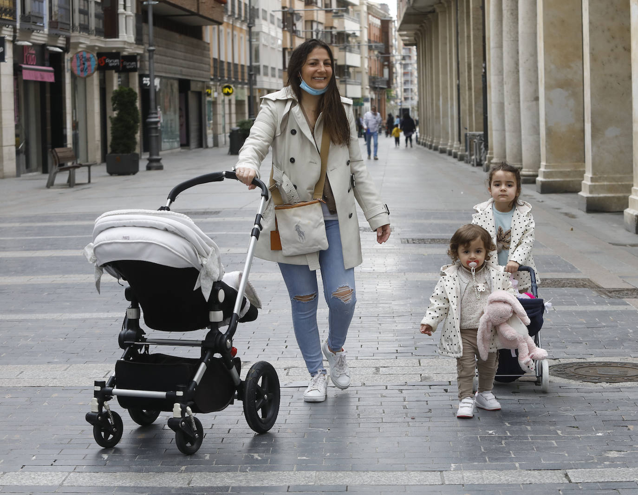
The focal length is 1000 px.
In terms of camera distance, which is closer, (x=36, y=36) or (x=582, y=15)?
(x=582, y=15)

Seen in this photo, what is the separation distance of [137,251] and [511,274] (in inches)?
92.2

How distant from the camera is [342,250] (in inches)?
213

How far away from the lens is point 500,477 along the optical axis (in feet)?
14.0

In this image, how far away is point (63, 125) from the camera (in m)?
33.8

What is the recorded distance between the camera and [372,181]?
566 centimetres

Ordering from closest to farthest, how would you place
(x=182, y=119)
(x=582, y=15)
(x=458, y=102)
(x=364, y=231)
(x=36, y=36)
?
(x=364, y=231), (x=582, y=15), (x=36, y=36), (x=458, y=102), (x=182, y=119)

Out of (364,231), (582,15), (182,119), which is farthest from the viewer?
(182,119)

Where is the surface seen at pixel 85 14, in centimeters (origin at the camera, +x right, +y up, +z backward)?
(-838, 836, -3591)

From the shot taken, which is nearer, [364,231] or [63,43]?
[364,231]

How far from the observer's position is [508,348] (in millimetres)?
5316

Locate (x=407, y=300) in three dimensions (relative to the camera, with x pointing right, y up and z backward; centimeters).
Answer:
(77, -46, -862)

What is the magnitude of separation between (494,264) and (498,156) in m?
22.3

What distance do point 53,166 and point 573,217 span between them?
13934 millimetres

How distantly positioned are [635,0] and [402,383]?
353 inches

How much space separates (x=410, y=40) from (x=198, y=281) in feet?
228

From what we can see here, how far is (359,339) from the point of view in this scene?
712 centimetres

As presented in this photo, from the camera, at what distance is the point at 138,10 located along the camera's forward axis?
43562mm

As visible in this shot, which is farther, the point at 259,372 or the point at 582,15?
the point at 582,15

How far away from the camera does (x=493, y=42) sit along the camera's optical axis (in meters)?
26.6

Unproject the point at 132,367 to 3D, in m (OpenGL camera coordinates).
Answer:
(-0.88, -0.57, -4.73)

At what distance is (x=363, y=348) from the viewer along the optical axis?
6.81m

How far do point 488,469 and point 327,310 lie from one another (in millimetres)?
3876
